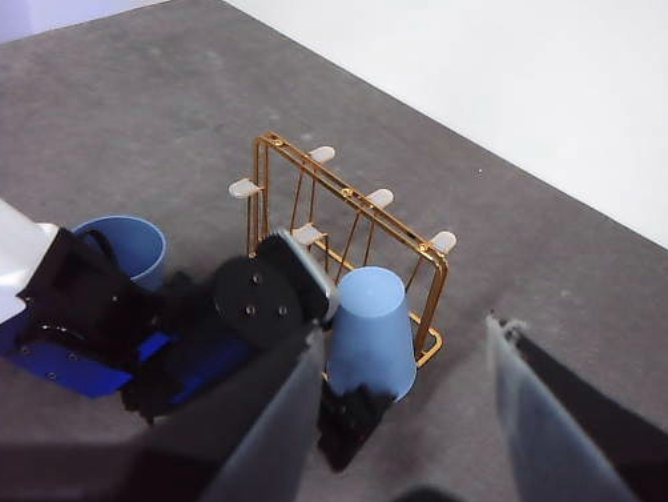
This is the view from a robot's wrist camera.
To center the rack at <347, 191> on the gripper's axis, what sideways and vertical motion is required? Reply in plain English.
In the end effector's frame, pointing the fingers straight at the rack at <347, 191> calls for a shift of 6.0 centimetres to the left and 9.3 centimetres down.
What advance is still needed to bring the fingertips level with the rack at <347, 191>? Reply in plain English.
Ignoring sideways offset, the rack at <347, 191> is ahead of the fingertips along the gripper's pointing direction by 38.1 centimetres.
